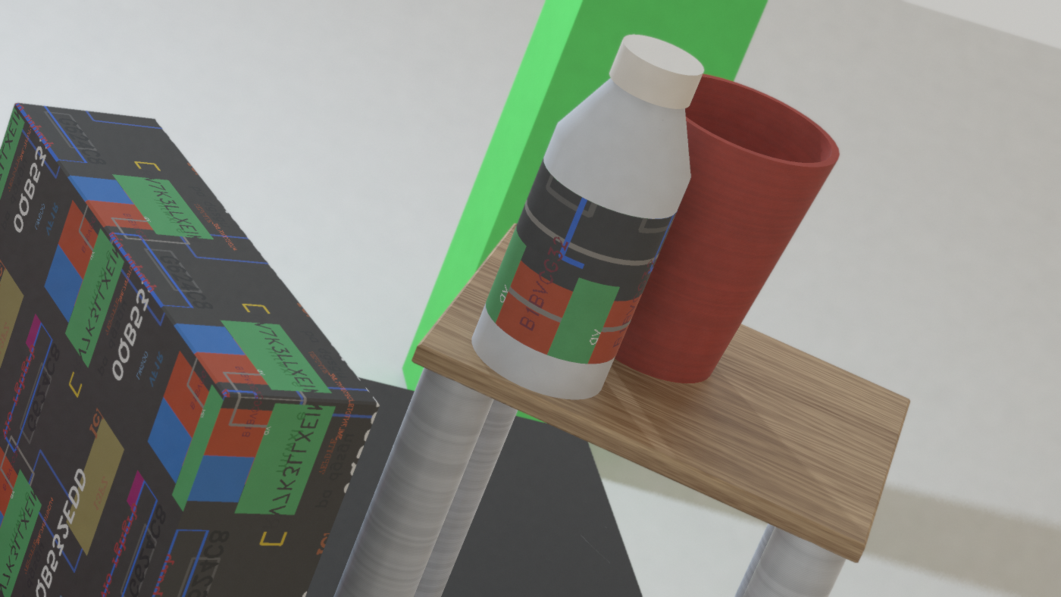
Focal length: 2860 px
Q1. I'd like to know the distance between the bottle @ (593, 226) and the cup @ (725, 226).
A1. about 63mm

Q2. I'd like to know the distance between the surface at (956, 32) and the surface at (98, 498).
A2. about 5238mm

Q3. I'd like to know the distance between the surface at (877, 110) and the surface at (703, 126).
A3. about 4335mm

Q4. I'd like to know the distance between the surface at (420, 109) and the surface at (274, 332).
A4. about 3587mm

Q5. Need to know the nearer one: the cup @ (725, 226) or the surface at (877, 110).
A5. the cup @ (725, 226)

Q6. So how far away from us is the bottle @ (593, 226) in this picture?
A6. about 984mm

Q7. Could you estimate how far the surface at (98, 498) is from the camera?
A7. about 948mm

